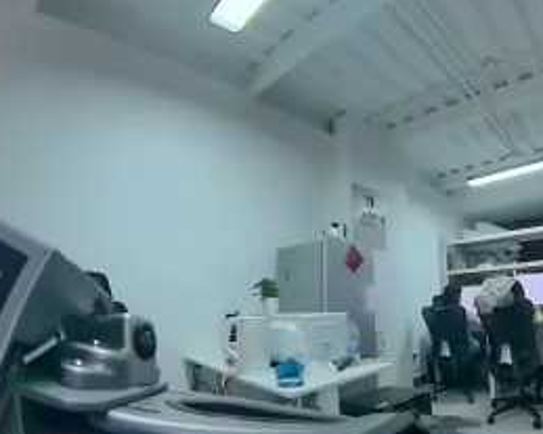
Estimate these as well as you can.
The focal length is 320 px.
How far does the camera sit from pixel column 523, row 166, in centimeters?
258.8 centimeters
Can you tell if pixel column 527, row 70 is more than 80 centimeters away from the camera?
yes
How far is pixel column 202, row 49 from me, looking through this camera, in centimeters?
245.2 centimeters
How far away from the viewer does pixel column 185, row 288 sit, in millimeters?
2129 millimeters
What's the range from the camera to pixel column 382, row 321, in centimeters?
266.6 centimeters
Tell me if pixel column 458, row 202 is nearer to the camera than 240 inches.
yes
